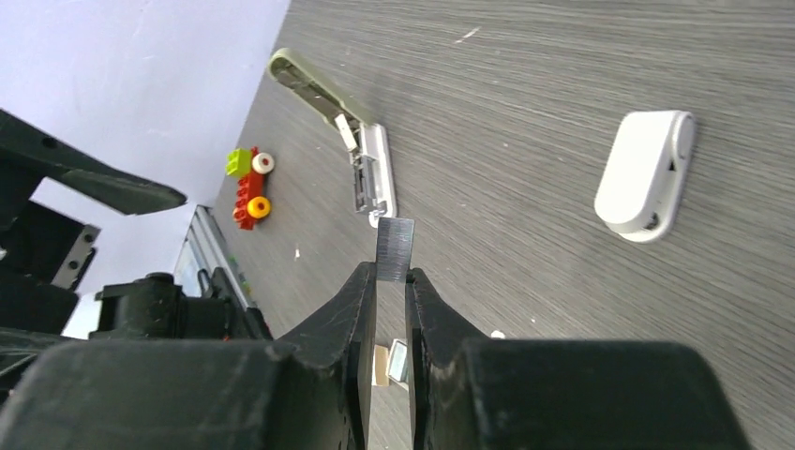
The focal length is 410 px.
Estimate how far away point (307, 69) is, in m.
0.35
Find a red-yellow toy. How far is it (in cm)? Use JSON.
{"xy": [249, 163], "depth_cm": 55.8}
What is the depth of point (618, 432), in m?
0.03
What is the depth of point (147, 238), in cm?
76.5
